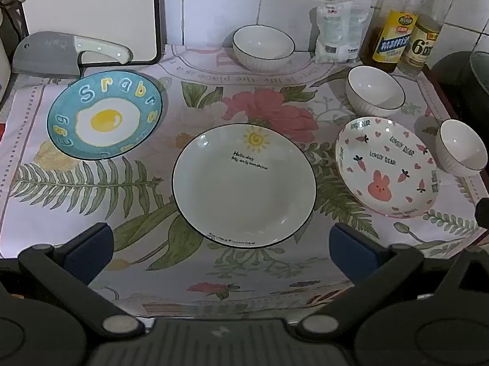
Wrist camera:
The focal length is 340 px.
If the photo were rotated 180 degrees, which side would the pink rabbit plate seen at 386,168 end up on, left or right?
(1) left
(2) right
1
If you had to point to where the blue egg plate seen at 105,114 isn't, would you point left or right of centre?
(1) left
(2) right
2
